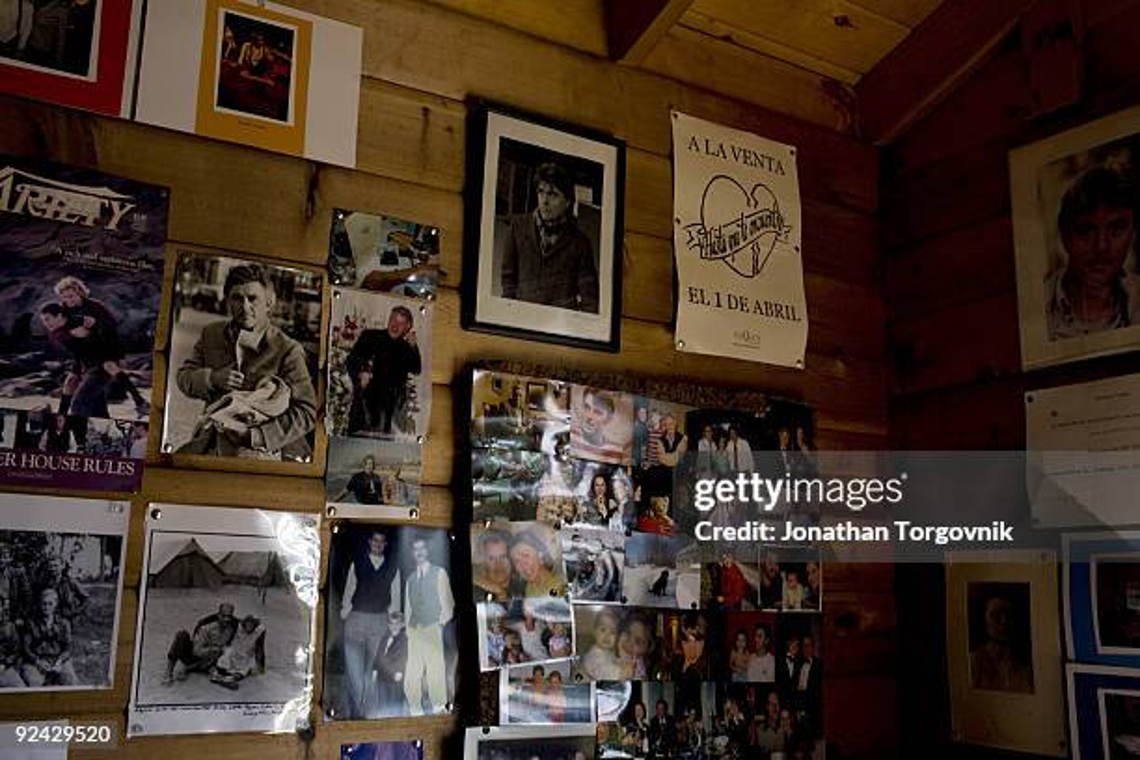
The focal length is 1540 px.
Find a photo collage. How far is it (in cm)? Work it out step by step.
Pixel: (639, 570)
Edges: (479, 369), (788, 753)
Size in the image = sqrt((788 - 479)**2 + (753 - 369)**2) = 493 px
True size ~ 79.4 cm
Distance from the camera = focal length * true size / size in the image = 1540 * 79.4 / 493 = 248.0 cm
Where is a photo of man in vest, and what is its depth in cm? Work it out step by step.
Pixel: (367, 617)
Edges: (356, 718), (377, 528)
Size in the image = sqrt((377 - 356)**2 + (718 - 528)**2) = 191 px
True size ~ 28.1 cm
Distance from the camera = focal length * true size / size in the image = 1540 * 28.1 / 191 = 226.6 cm
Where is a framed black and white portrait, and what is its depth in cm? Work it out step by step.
Pixel: (542, 230)
Edges: (528, 114), (557, 341)
Size in the image = sqrt((557 - 528)**2 + (341 - 114)**2) = 229 px
True size ~ 37.2 cm
Distance from the camera = focal length * true size / size in the image = 1540 * 37.2 / 229 = 250.2 cm
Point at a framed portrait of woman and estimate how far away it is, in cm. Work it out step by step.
Pixel: (1004, 651)
Edges: (995, 552), (1014, 749)
Size in the image = sqrt((1014 - 995)**2 + (749 - 552)**2) = 198 px
True size ~ 33.4 cm
Distance from the camera = focal length * true size / size in the image = 1540 * 33.4 / 198 = 259.8 cm
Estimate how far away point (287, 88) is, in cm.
230.2
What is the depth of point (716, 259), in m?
2.684
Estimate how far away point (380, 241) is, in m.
2.351
